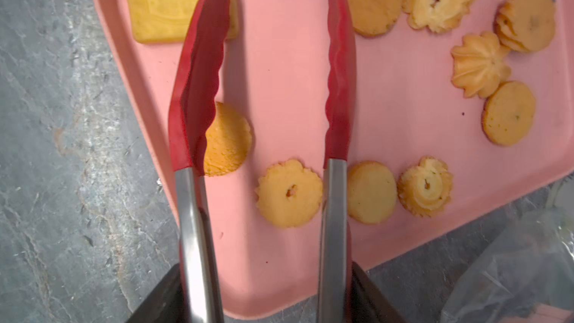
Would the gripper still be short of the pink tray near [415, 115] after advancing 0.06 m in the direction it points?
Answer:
yes
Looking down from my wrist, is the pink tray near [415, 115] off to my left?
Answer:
no
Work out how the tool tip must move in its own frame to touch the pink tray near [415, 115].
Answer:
right: 0.101 m, then up: 0.022 m, then forward: 0.102 m
